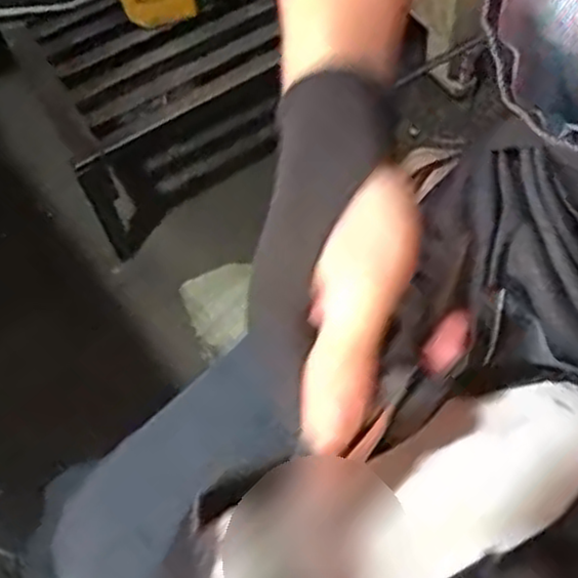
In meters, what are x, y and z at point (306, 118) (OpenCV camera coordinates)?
(0.007, -0.066, 0.291)

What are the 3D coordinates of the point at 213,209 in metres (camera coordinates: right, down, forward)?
(-0.135, -0.143, 1.374)

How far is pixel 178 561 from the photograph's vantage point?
38.9 cm

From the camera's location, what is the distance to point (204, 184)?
1.357 metres

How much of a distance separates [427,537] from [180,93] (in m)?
0.952

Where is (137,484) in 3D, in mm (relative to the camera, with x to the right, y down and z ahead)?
(-78, 100, 402)

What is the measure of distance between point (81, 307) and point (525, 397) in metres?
1.035

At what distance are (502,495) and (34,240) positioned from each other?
106.3 centimetres

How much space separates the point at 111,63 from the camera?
117.6 centimetres

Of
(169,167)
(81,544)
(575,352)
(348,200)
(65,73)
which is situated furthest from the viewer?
(169,167)

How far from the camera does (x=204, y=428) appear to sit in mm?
413

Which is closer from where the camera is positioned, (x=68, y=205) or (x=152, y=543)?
(x=152, y=543)

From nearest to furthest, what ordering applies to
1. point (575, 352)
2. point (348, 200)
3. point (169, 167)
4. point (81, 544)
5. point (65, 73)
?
1. point (348, 200)
2. point (81, 544)
3. point (575, 352)
4. point (65, 73)
5. point (169, 167)

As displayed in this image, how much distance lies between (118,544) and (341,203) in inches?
8.80

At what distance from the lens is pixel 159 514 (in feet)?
1.304

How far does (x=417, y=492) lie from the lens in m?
0.309

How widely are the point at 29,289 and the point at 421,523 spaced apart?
1075 millimetres

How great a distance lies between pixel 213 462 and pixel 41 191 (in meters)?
0.921

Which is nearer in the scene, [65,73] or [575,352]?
[575,352]

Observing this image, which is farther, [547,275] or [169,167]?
[169,167]

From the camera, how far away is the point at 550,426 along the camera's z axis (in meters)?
0.356

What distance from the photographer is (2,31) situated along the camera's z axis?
1206 millimetres

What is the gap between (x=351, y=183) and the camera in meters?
0.271
